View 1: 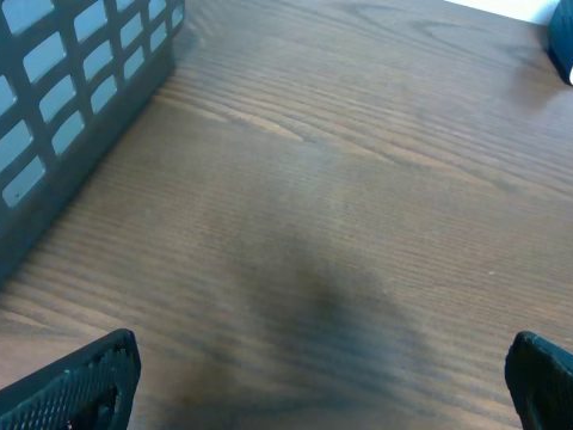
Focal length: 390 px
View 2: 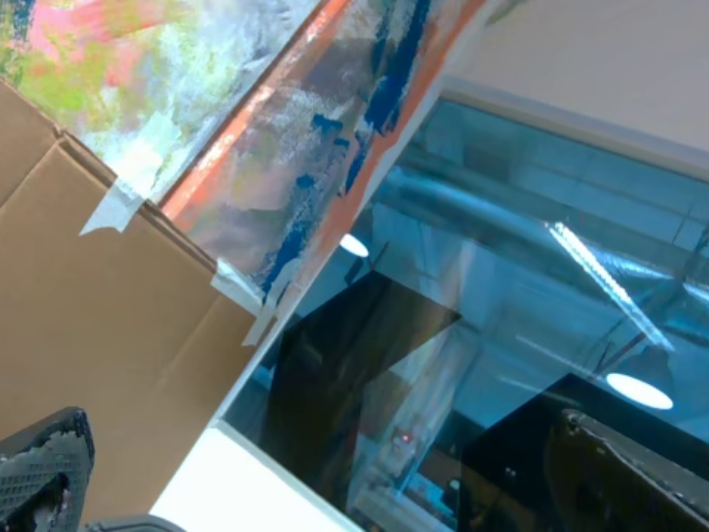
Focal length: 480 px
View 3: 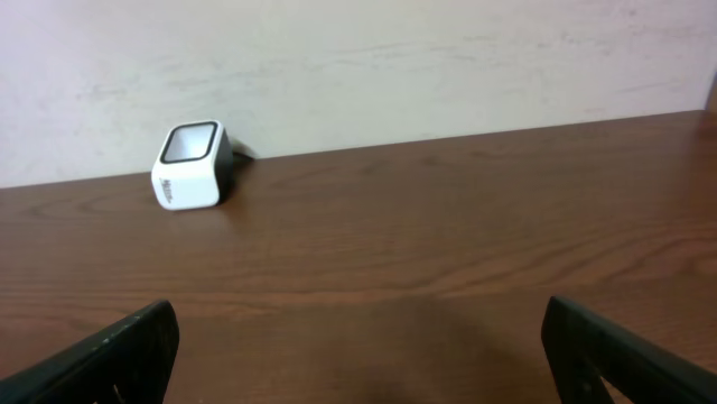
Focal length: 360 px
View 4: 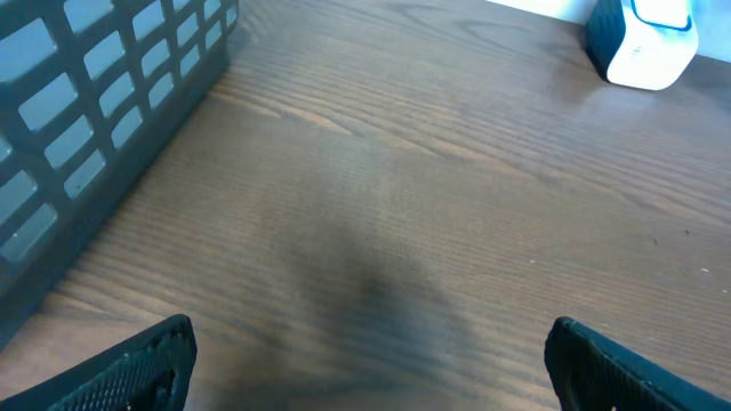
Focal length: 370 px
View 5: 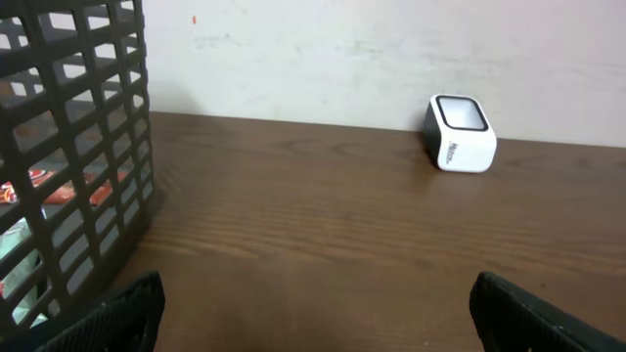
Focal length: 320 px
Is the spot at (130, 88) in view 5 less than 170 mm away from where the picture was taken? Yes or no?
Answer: no
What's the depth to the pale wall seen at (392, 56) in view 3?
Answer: 529 mm
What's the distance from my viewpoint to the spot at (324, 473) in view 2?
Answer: 887 mm
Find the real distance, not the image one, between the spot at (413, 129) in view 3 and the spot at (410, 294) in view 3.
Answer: 336 mm
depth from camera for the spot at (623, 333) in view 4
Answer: 232 mm
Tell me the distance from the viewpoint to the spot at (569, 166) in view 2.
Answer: 1061 mm
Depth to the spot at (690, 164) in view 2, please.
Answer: 979 mm
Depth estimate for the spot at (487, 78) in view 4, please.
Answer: 387 mm
